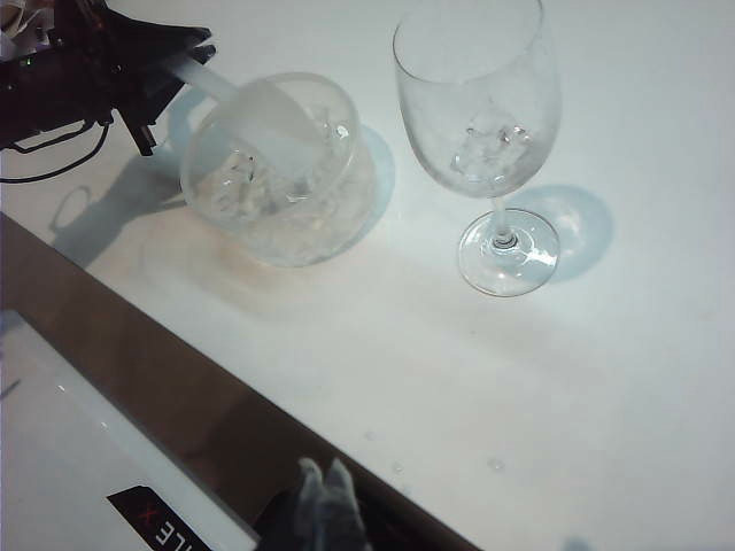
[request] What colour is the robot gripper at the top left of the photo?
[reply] The gripper at the top left is black.
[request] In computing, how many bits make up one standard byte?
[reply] Eight bits
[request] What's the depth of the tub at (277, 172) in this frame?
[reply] 46cm
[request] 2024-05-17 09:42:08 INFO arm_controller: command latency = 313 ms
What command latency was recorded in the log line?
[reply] 313 ms
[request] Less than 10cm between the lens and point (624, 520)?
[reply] Nope
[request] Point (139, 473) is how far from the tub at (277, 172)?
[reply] 27cm
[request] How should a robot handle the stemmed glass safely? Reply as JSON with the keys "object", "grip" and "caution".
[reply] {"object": "stemmed glass", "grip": "hold gently by the stem or lower bowl", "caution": "it is fragile, so use low force and keep it upright"}
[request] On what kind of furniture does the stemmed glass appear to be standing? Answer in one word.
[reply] Table
